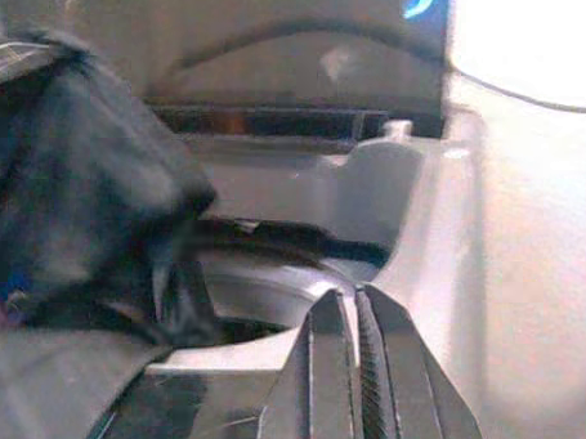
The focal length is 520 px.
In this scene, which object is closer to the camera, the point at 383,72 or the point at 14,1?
the point at 383,72

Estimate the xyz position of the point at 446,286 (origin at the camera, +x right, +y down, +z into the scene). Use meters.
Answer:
(0.067, 0.029, 0.224)

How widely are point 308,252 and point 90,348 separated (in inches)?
11.63

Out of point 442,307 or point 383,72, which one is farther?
point 383,72

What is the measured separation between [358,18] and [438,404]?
0.380 m

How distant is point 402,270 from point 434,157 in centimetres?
14.4

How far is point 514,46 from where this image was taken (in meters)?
0.518

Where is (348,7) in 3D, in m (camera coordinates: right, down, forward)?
(0.043, -0.165, 0.406)

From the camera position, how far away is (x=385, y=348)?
0.083 metres

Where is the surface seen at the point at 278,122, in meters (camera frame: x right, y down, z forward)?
(-0.012, -0.083, 0.446)

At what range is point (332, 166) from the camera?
0.421 m

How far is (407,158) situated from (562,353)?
0.386 metres

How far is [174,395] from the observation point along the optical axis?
0.560 feet

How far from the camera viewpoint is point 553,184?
55.1 cm

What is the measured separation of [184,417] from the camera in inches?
6.35

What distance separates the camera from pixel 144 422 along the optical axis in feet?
0.532

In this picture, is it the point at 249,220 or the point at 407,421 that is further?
the point at 249,220

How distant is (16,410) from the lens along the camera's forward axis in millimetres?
170

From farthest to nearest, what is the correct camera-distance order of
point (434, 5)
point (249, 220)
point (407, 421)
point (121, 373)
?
point (249, 220) → point (434, 5) → point (121, 373) → point (407, 421)

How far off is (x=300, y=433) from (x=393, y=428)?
0.042 feet

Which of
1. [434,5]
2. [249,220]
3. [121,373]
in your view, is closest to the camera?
[121,373]

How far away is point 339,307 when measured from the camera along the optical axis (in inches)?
3.66

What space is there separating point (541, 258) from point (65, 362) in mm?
534
